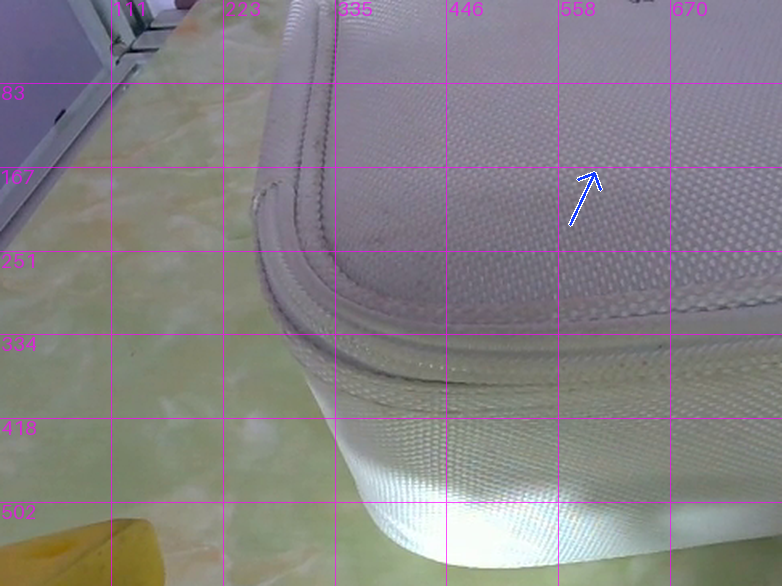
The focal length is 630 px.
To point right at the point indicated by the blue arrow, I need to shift 2.1cm right and 3.9cm up.
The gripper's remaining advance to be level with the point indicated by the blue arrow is 4.4cm.
